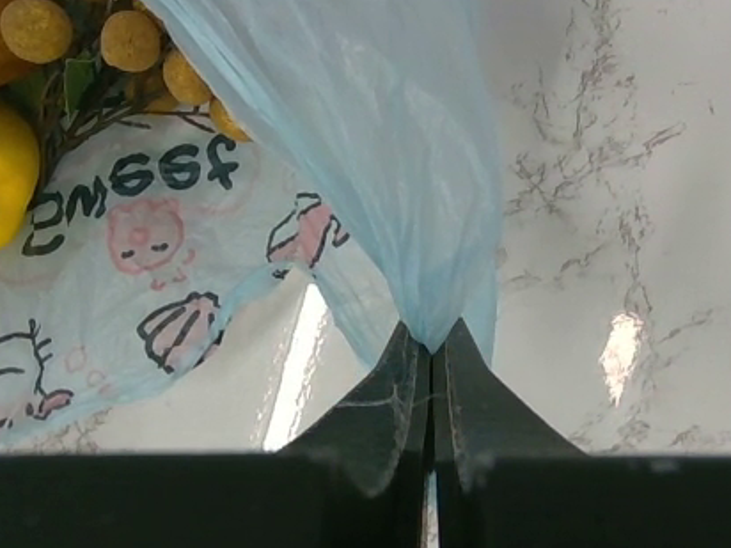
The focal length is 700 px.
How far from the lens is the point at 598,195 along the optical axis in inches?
11.36

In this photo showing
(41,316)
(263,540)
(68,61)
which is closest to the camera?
(263,540)

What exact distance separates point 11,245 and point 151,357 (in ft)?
0.278

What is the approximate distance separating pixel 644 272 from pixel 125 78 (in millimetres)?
241

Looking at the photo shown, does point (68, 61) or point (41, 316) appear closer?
point (68, 61)

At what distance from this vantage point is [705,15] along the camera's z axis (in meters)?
0.270

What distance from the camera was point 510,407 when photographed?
0.093m

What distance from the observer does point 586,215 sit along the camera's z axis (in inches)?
11.45

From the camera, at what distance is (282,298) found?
1.089ft

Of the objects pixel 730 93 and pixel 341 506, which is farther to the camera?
pixel 730 93

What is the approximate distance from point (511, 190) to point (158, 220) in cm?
15.9

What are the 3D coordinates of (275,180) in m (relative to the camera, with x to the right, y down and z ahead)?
(-0.038, -0.042, 0.308)

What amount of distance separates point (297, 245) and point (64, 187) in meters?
0.113

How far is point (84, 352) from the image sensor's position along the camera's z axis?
0.325 meters

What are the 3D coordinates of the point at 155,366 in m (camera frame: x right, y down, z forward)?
(-0.091, 0.040, 0.319)

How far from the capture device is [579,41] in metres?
0.285

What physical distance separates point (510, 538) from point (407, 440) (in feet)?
0.169

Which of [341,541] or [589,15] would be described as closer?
[341,541]

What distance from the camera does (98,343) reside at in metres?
0.324

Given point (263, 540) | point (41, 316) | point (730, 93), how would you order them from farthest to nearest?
1. point (41, 316)
2. point (730, 93)
3. point (263, 540)

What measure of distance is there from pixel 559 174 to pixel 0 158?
0.237m

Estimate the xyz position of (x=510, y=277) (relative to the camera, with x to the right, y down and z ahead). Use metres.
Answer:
(0.064, 0.001, 0.302)

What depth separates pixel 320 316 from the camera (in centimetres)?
32.8
